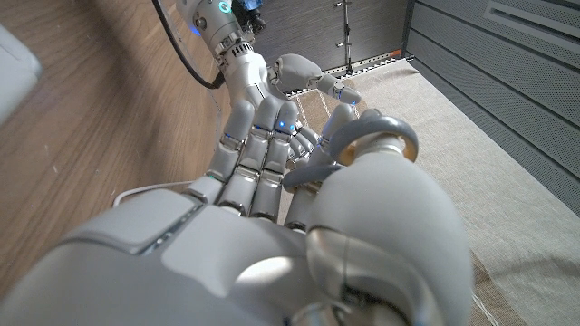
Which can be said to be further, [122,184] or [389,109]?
[389,109]

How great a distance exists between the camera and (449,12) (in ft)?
4.965

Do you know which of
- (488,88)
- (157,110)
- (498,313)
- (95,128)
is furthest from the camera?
(488,88)

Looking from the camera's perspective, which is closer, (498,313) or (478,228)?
(498,313)

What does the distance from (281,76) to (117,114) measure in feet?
0.699

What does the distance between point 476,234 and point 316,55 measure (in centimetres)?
188.6

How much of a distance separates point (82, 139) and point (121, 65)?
0.137m

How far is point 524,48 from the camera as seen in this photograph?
1.116m

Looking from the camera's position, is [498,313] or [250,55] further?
[498,313]

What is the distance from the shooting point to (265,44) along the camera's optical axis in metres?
1.805

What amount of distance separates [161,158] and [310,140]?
0.757ft

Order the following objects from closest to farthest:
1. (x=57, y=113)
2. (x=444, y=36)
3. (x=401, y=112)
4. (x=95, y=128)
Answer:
1. (x=57, y=113)
2. (x=95, y=128)
3. (x=401, y=112)
4. (x=444, y=36)

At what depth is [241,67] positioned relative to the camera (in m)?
0.255

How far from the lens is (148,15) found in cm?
38.1

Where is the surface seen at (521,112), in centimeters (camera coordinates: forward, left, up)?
(120.1, -135.8, 31.5)

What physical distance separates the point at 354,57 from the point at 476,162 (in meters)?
1.776

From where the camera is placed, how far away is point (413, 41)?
199.1 centimetres

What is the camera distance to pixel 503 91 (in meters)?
1.273

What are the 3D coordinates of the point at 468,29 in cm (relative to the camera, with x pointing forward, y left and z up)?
(140.8, -121.8, 90.9)

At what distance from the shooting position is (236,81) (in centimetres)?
25.3

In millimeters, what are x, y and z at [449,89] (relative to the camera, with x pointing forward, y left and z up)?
(1678, -1301, 622)

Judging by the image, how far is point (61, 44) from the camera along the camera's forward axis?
0.207 meters

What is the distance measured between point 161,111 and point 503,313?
77.1 centimetres
